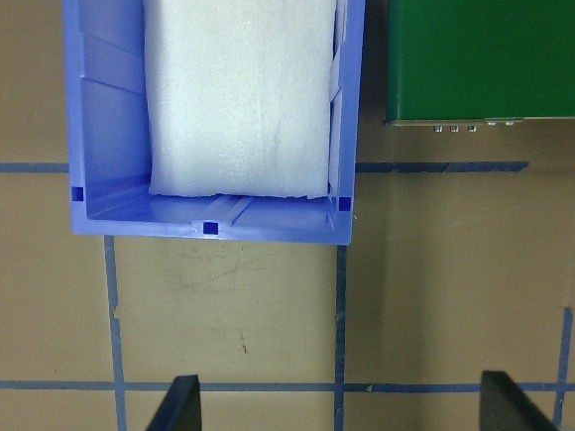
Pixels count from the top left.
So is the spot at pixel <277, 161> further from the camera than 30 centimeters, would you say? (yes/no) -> Yes
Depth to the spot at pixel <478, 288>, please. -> Roughly 47.2 centimeters
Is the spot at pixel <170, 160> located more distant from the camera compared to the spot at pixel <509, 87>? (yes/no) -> Yes
